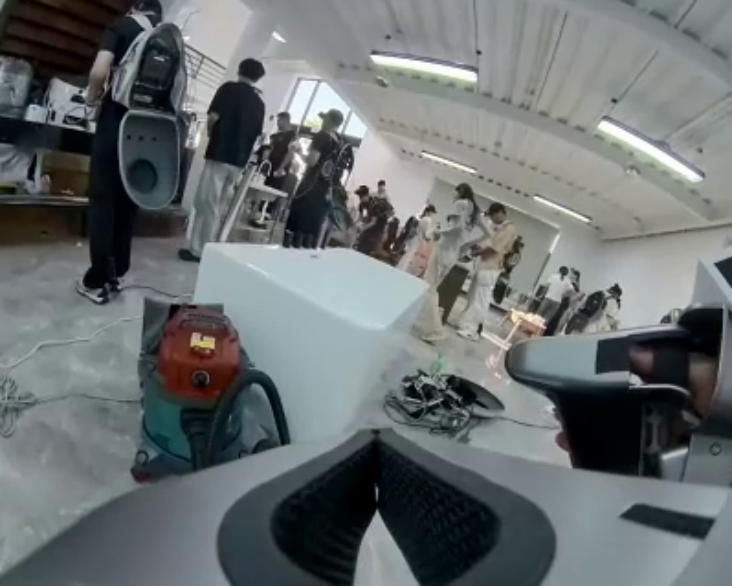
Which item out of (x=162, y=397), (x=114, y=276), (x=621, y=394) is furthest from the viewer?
(x=114, y=276)

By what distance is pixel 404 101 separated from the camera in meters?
3.93

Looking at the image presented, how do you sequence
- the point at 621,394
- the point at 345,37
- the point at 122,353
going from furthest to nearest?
the point at 345,37, the point at 122,353, the point at 621,394

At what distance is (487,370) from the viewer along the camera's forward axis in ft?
8.10

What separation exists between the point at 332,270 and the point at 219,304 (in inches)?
21.63

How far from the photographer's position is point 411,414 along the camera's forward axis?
137.6cm

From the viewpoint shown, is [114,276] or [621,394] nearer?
[621,394]

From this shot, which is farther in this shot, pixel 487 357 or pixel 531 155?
pixel 531 155

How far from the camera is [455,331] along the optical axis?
3.30m

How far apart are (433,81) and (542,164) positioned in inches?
90.84

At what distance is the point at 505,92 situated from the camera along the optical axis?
2.62 m

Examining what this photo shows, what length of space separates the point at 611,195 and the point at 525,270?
7.305ft

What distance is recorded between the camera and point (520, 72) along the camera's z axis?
216.1 cm

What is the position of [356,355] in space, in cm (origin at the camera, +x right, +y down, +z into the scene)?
(-2.8, 18.9, 82.8)

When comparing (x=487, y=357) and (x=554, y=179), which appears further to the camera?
(x=554, y=179)

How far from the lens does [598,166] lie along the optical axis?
2.96m

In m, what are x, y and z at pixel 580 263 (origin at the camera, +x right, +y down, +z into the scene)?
(4.485, -0.629, 4.943)

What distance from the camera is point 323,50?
120.73 inches

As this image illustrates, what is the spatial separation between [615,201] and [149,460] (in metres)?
5.99

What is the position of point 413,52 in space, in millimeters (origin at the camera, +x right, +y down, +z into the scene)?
(533, -2769, 2594)

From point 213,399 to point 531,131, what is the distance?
4.38m

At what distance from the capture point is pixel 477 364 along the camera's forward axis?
2510 mm

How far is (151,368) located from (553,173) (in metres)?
5.55
